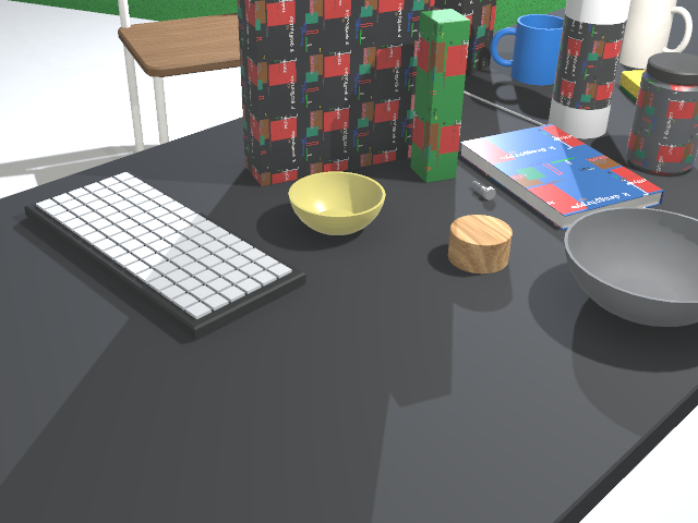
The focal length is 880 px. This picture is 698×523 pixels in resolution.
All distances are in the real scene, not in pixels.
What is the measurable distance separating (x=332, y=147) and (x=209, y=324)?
1.103 feet

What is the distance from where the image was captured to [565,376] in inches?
28.80

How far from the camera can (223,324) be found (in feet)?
2.55

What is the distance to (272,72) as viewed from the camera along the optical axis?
0.94 meters

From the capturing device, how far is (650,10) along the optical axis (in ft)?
4.35

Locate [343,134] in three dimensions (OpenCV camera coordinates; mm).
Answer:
(-7, -148, 1023)

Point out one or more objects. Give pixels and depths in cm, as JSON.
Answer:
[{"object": "book", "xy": [558, 173], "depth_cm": 101.4}, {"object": "bowl", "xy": [336, 202], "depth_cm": 96.2}, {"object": "jar", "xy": [665, 116], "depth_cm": 101.4}, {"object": "mug", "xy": [651, 31], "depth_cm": 134.0}]

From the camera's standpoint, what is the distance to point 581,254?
2.776 ft

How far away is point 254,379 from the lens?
2.363ft

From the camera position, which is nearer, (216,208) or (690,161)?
(216,208)

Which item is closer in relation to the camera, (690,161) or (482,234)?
(482,234)

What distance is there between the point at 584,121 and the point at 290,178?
39.4 cm

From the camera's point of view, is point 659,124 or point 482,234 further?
point 659,124

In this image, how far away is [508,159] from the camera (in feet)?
3.42

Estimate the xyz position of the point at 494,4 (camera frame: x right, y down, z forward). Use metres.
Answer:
(0.218, -0.385, 1.316)

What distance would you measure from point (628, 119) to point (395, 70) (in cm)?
38.0

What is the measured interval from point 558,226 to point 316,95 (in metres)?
0.30

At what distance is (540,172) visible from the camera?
1.01 meters
